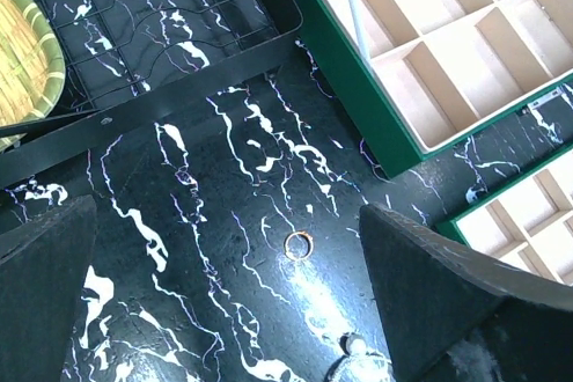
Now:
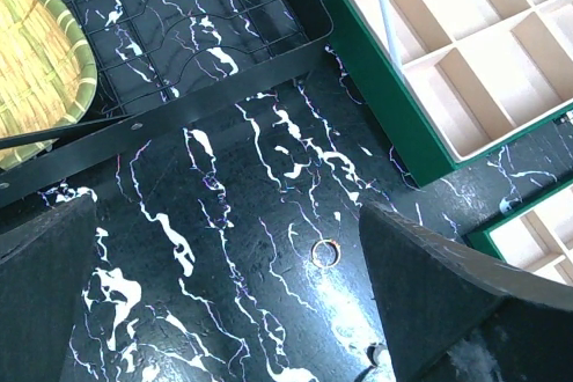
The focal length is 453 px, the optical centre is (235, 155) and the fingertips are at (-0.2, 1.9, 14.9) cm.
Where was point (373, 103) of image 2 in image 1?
[343, 96]
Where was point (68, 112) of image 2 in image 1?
[36, 107]
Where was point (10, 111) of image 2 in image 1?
out of view
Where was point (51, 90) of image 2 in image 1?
[18, 85]
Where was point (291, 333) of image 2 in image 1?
[265, 326]
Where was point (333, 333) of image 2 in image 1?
[307, 324]
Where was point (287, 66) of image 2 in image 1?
[258, 60]
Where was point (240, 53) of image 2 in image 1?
[211, 48]
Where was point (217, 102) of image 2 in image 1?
[188, 96]
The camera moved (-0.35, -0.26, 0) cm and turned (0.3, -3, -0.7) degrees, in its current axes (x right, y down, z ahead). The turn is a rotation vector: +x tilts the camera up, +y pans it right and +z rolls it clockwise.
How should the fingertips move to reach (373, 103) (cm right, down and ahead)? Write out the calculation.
Match in image 1: (343, 96)
Lens distortion: small
Corrected for the turn = (343, 96) rotated by (-0.3, 3, 0.7) degrees = (369, 99)
Disparity in x = 369 - 373 = -4 px, too small to triangulate
Depth ~ 36.9 cm
Right of the camera = (x - centre x) * depth / focal length = (373 - 235) * 36.9 / 453 = 11.2 cm
Down from the camera = (y - centre y) * depth / focal length = (103 - 155) * 36.9 / 453 = -4.2 cm
From the fingertips = (right, down, depth) - fingertips = (11.2, -4.2, 36.9) - (-0.2, 1.9, 14.9) = (11.4, -6.1, 22.0) cm
Between the fingers? no
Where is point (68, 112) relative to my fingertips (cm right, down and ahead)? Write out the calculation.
Match in image 1: (36, 107)
Lens distortion: small
Corrected for the turn = (36, 107) rotated by (-0.3, 3, 0.7) degrees = (64, 108)
Disparity in x = 64 - 68 = -4 px, too small to triangulate
Depth ~ 31.3 cm
Right of the camera = (x - centre x) * depth / focal length = (68 - 235) * 31.3 / 453 = -11.5 cm
Down from the camera = (y - centre y) * depth / focal length = (112 - 155) * 31.3 / 453 = -3.0 cm
From the fingertips = (right, down, depth) - fingertips = (-11.5, -3.0, 31.3) - (-0.2, 1.9, 14.9) = (-11.3, -4.9, 16.4) cm
Between the fingers? no
